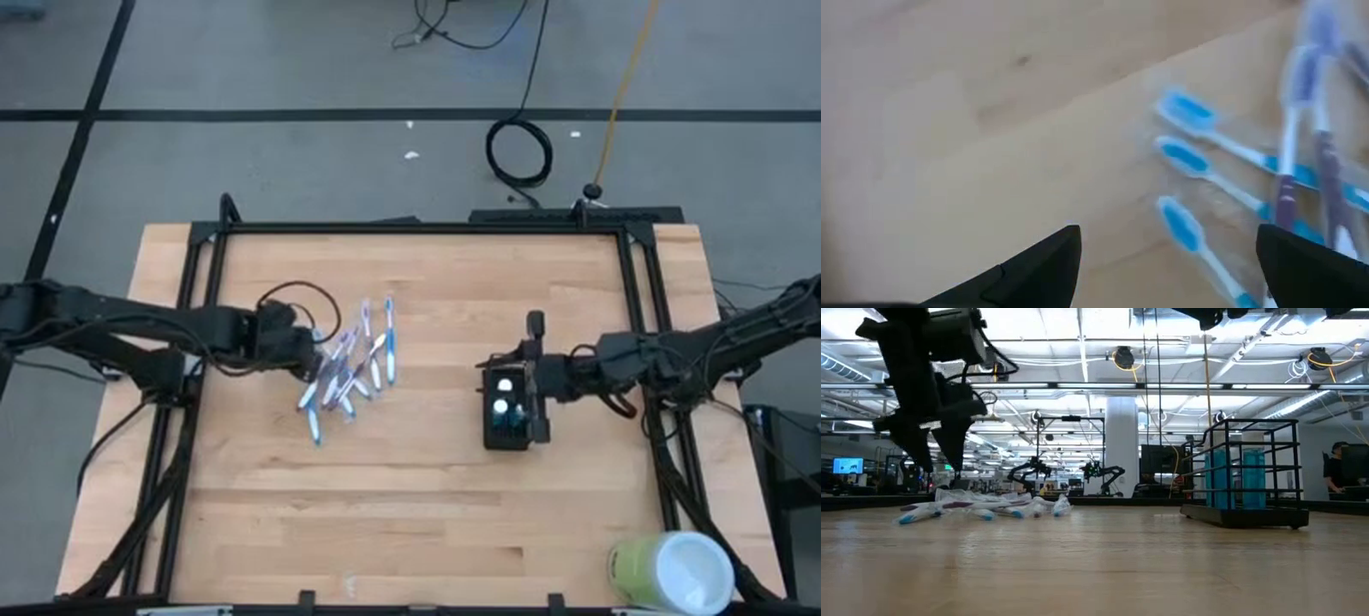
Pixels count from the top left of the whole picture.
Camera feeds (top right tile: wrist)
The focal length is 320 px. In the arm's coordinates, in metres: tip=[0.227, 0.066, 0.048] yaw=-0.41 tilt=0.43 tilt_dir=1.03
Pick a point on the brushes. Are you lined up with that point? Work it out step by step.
Brushes: pixel (1282, 187)
Spot straight below the gripper: (1150, 224)
Gap right in the image ≈ 0.066 m
Gap up in the image ≈ 0.019 m
Image right, in the arm's axes = (cos(yaw), sin(yaw)) = (cos(-0.41), sin(-0.41)) = (0.917, -0.399)
Image up, in the arm's axes = (-sin(yaw), cos(yaw)) = (0.399, 0.917)
Move = gap right × image right + gap up × image up = 0.066 × (0.917, -0.399) + 0.019 × (0.399, 0.917) = (0.068, -0.009) m
New position = tip + move = (0.227, 0.066) + (0.068, -0.009) = (0.295, 0.057) m
Length of the move = √(0.068² + (-0.009)²) = 0.069 m
Lined up (within 0.02 m)? 0.069 ≥ 0.02, so no
